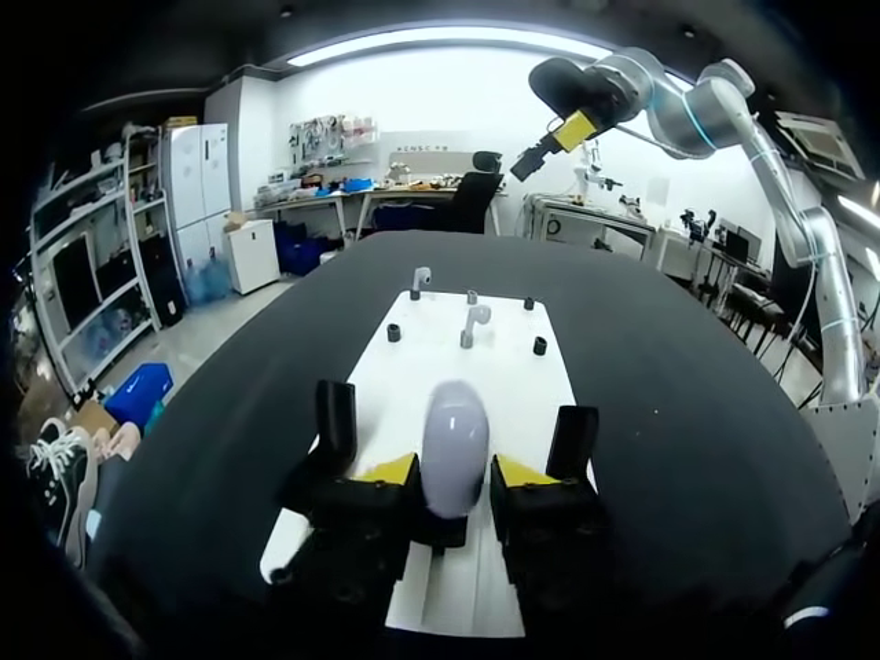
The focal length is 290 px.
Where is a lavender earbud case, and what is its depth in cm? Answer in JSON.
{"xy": [454, 442], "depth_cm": 9.0}
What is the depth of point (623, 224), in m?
1.942
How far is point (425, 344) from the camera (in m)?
0.236
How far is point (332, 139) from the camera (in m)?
2.407
